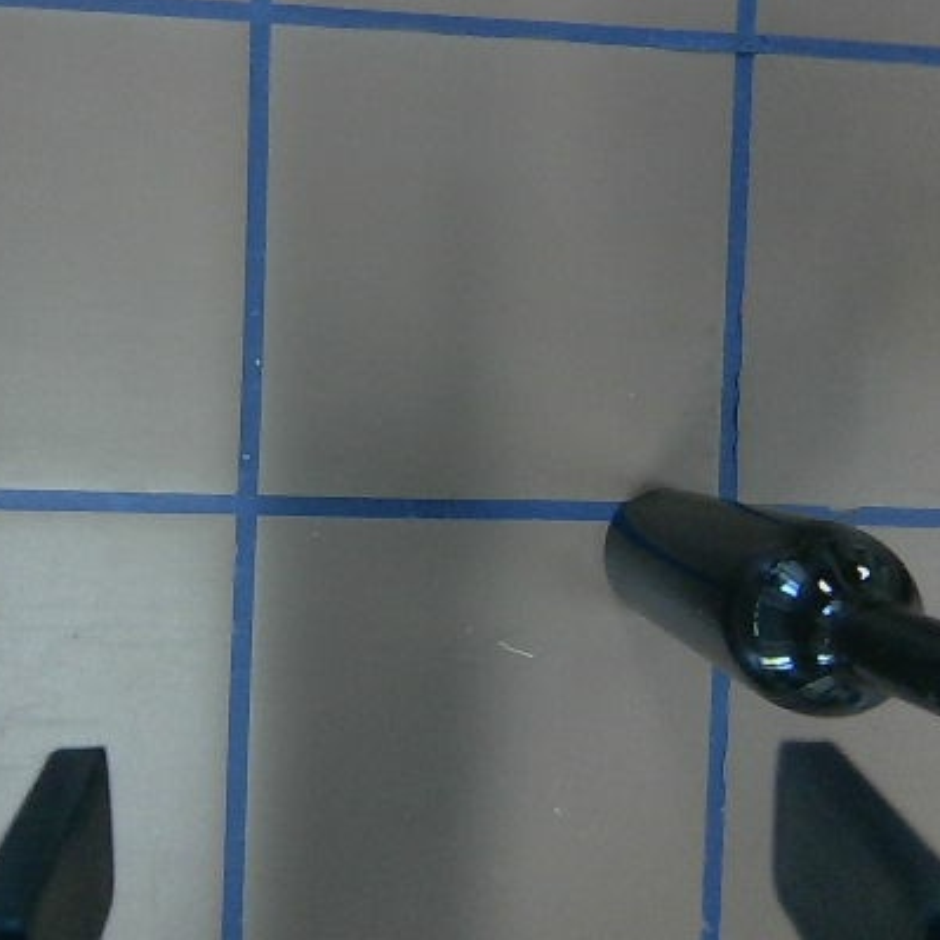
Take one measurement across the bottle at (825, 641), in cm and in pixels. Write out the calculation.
Actual size: about 6.6 cm
Edges: (811, 711), (848, 529)
Size in the image = sqrt((848 - 811)^2 + (711 - 529)^2) = 186 px
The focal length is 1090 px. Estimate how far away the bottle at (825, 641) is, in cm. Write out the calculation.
Distance = focal length * actual size / size in the image = 1090 * 6.6 / 186 = 38.7 cm
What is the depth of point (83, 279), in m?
0.522
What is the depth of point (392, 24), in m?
0.536
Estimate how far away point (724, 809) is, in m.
0.553
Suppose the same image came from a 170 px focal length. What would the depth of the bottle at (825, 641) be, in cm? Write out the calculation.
Distance = focal length * actual size / size in the image = 170 * 6.6 / 186 = 6.0 cm
